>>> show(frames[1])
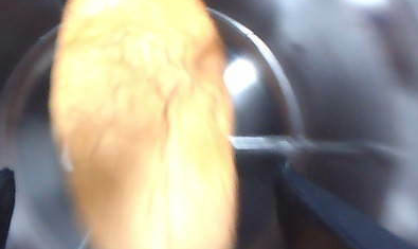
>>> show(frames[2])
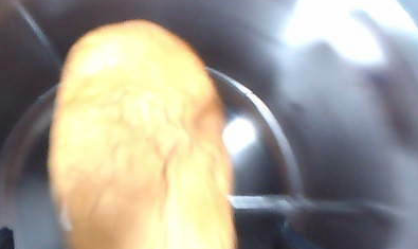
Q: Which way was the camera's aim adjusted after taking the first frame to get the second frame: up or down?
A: Up.
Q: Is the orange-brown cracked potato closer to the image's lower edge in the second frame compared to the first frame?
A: Yes.
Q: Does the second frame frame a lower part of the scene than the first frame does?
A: No.
